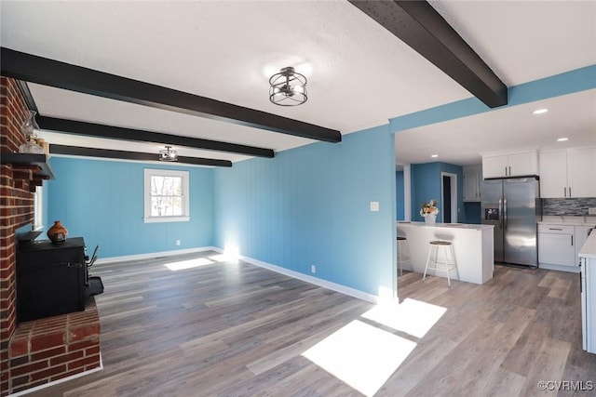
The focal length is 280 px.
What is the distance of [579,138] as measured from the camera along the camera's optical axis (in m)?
4.43

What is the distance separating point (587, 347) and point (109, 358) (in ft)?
13.5

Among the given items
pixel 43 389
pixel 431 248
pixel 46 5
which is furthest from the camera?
pixel 431 248

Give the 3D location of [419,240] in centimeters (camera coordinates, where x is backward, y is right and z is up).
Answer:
(-516, 223, -77)

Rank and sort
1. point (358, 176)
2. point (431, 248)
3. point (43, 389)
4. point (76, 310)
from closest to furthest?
1. point (43, 389)
2. point (76, 310)
3. point (358, 176)
4. point (431, 248)

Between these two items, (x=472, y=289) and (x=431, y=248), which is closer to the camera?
(x=472, y=289)

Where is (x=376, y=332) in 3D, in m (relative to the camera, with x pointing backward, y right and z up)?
(-2.87, 0.80, -1.37)

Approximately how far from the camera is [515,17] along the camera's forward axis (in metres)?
1.60

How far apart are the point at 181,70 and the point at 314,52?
1.06 m

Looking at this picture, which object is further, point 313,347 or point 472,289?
point 472,289

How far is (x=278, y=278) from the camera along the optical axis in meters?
4.97

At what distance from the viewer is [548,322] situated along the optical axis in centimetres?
299

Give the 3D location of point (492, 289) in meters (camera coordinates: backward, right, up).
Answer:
(-4.10, 2.83, -1.33)

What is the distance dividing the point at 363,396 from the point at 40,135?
5170 millimetres

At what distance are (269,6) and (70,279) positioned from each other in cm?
274

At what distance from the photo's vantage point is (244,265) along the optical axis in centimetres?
600

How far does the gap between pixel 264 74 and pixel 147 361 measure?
262 cm

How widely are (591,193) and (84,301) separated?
7.69 metres

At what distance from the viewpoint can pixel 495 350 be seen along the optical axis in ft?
8.11

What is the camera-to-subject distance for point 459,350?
247 cm

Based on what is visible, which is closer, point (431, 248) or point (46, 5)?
point (46, 5)

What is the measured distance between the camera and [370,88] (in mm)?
2586

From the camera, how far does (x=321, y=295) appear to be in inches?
160
